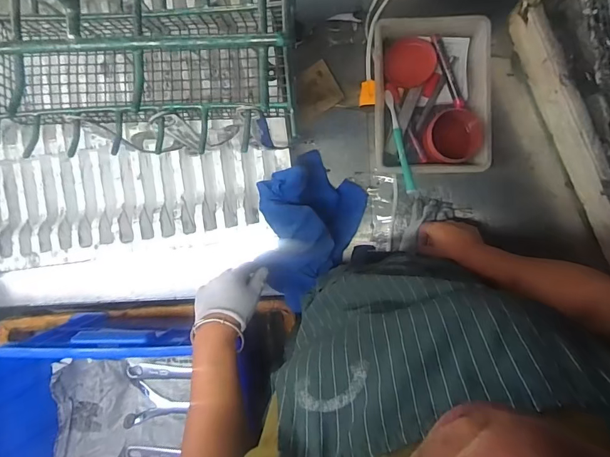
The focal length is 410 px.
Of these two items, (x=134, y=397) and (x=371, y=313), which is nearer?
(x=371, y=313)

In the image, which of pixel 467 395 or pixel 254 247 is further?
pixel 254 247

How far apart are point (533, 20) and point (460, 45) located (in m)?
0.105

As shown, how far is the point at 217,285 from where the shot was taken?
0.563m

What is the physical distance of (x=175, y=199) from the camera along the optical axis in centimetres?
67.8

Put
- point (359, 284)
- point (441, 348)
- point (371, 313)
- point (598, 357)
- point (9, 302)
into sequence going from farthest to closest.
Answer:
1. point (9, 302)
2. point (359, 284)
3. point (371, 313)
4. point (441, 348)
5. point (598, 357)

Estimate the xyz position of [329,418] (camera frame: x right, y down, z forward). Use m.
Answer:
(0.018, 0.135, 0.292)

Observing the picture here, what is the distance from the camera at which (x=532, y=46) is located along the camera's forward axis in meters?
0.627

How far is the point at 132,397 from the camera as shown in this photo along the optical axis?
694 mm

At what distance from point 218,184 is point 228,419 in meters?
0.356

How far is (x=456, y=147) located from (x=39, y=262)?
0.696 m

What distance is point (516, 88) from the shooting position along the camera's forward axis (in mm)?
700

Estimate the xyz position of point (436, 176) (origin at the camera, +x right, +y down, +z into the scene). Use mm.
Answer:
(221, -87, 694)

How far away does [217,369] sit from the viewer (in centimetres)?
49.3

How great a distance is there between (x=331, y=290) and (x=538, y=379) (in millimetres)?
235

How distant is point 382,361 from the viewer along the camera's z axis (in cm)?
31.6

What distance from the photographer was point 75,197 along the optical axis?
69.2cm

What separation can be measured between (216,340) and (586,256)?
25.29 inches

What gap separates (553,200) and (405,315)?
1.657 ft

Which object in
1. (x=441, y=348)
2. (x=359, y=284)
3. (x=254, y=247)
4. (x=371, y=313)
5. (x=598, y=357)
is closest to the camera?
(x=598, y=357)

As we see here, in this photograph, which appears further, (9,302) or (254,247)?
(9,302)

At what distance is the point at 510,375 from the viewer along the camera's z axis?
0.265 metres

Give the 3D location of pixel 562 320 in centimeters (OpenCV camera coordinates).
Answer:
(18.7, 6.7, 29.9)
